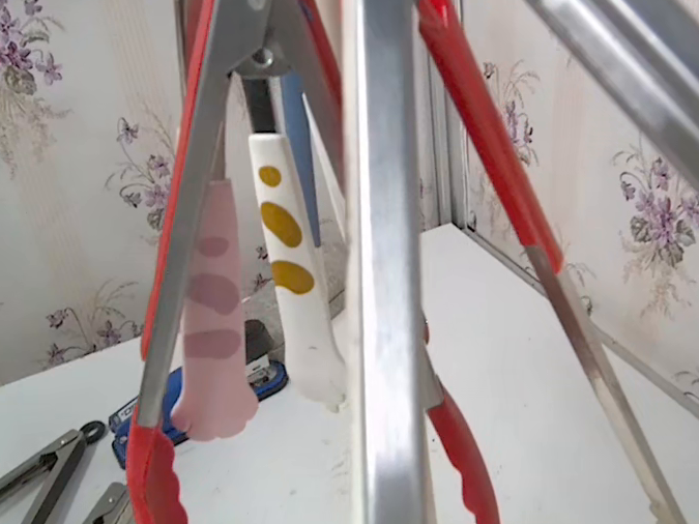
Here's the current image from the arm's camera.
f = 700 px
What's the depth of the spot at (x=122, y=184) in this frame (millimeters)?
735 mm
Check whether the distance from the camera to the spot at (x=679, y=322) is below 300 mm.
no
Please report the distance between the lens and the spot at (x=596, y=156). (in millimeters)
624 mm
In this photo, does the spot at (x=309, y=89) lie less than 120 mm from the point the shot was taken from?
no
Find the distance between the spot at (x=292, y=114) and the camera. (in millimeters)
229 mm
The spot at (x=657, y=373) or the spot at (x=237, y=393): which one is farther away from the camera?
the spot at (x=657, y=373)
